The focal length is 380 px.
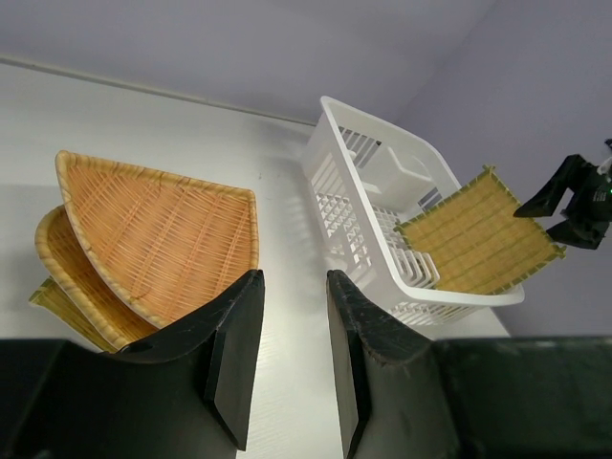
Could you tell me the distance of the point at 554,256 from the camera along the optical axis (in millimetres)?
590

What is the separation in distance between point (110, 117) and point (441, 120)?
2.489 ft

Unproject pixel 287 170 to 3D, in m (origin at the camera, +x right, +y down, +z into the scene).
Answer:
(-0.042, -0.125, 0.731)

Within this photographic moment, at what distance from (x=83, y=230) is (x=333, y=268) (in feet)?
1.261

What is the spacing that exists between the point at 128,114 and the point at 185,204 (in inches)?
10.34

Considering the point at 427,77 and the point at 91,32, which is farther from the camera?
the point at 427,77

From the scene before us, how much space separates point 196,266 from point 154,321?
10.6 centimetres

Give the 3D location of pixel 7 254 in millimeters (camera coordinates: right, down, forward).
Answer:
(-308, 20, 378)

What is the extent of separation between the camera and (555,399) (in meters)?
0.031

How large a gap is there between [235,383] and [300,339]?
415 mm

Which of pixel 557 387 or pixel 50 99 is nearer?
pixel 557 387

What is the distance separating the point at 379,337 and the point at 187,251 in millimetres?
377

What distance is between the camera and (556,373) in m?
0.032

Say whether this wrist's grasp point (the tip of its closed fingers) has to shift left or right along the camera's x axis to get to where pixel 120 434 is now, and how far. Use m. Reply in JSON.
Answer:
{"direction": "left", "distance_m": 0.018}

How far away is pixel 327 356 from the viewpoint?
507mm

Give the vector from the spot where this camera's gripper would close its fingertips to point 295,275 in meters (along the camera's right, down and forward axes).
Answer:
(-0.015, 0.046, 0.418)

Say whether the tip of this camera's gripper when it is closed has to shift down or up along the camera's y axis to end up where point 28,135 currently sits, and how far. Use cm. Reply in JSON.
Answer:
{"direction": "up", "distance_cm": 14.5}

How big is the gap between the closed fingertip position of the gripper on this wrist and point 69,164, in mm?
290

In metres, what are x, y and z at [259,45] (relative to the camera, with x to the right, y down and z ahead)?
(-0.095, -0.365, 0.716)

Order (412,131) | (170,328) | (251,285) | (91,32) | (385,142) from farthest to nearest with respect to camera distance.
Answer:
(412,131) > (385,142) > (91,32) > (251,285) > (170,328)

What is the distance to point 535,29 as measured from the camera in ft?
2.548

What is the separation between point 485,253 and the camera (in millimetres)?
661

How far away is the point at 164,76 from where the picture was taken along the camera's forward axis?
691 millimetres

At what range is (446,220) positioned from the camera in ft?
2.334

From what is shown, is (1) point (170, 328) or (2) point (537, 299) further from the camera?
(2) point (537, 299)

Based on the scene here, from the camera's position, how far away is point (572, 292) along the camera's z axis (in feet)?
2.433

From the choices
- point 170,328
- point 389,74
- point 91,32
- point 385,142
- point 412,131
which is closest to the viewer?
point 170,328
